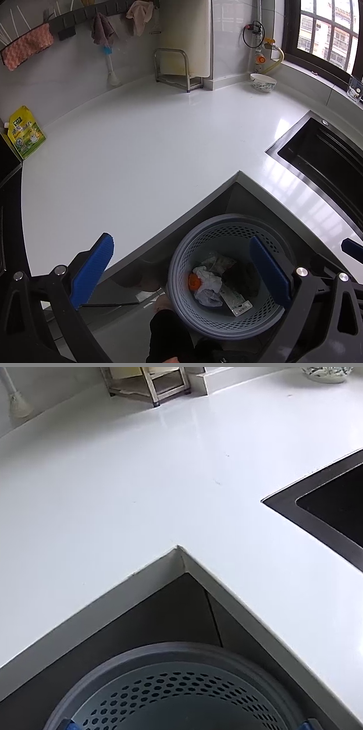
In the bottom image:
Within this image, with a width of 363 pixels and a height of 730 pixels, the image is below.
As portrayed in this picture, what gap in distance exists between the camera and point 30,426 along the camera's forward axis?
0.721 metres

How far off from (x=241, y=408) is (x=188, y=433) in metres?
0.107

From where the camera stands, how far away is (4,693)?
29.6 cm

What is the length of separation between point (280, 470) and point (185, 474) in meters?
0.111

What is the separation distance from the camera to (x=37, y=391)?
0.696 m

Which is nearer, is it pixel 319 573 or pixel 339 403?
pixel 319 573

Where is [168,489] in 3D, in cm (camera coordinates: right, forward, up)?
(-1.5, 40.8, 6.8)

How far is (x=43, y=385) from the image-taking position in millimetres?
697

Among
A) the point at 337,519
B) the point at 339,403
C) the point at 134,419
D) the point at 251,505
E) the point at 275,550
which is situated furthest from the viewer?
the point at 134,419

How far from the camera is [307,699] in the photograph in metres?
0.250

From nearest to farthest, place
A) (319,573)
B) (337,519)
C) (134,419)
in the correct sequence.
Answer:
(319,573)
(337,519)
(134,419)

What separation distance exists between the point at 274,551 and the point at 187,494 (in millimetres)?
133

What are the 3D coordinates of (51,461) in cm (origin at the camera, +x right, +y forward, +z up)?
(-21.9, 58.2, 16.0)

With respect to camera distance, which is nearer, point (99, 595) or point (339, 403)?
point (99, 595)

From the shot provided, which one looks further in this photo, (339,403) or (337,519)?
(339,403)

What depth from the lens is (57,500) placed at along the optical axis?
0.466 m

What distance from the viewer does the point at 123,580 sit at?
31.8cm

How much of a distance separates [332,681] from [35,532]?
37.3cm

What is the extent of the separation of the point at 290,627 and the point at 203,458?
0.886ft

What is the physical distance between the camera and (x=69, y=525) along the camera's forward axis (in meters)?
0.411

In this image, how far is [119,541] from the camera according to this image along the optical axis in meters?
0.360

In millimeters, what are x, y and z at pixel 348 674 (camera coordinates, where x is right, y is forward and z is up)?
(109, 204, -77)

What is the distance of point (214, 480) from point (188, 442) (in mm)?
116
